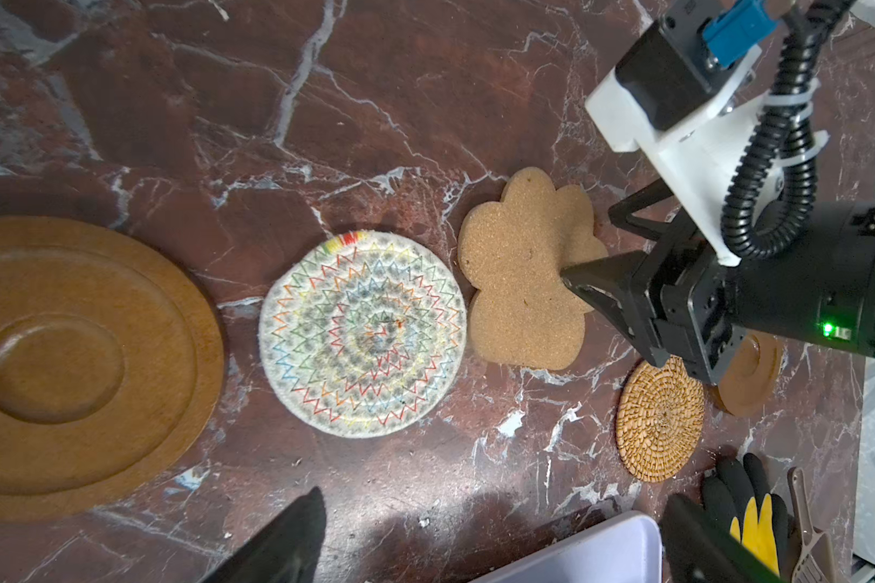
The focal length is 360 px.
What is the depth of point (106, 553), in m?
0.160
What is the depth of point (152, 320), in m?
0.154
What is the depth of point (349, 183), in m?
0.194
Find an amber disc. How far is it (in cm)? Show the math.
Pixel: (100, 348)
Edge pixels: (99, 227), (99, 503)
Size in pixels = 503 − 227 = 276 px
Physical size ≈ 10.5 cm
Depth = focal length × physical size / size in pixels = 360 × 10.5 / 276 = 13.7 cm
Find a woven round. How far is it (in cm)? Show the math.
Pixel: (362, 317)
Edge pixels: (301, 261), (429, 410)
Size in pixels = √((429 − 301)² + (410 − 261)²) = 196 px
Physical size ≈ 10.2 cm
Depth = focal length × physical size / size in pixels = 360 × 10.2 / 196 = 18.7 cm
